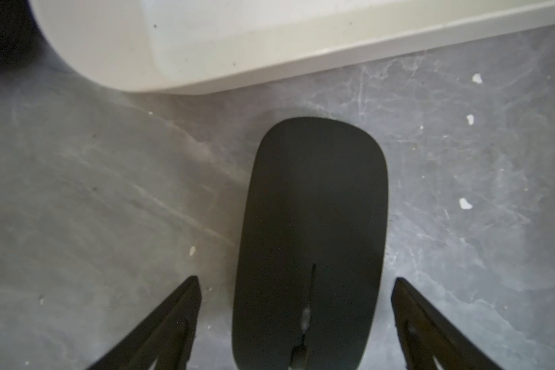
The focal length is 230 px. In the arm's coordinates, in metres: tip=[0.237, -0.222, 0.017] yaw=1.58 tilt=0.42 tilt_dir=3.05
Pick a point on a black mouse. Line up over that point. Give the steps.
Black mouse: at (312, 247)
Spot straight below the gripper: (292, 286)
Gap right in the picture ≈ 0.009 m
Gap up in the picture ≈ 0.016 m
Picture right, in the arm's axes = (cos(yaw), sin(yaw)) = (cos(1.58), sin(1.58)) = (-0.009, 1.000)
Picture up, in the arm's axes = (-sin(yaw), cos(yaw)) = (-1.000, -0.009)
Move = gap right × picture right + gap up × picture up = 0.009 × (-0.009, 1.000) + 0.016 × (-1.000, -0.009) = (-0.016, 0.009) m
Target = tip + move = (0.237, -0.222) + (-0.016, 0.009) = (0.221, -0.213) m
Distance to move = √((-0.016)² + 0.009²) = 0.018 m
Already lined up (within 0.02 m)? 0.018 < 0.02, so yes
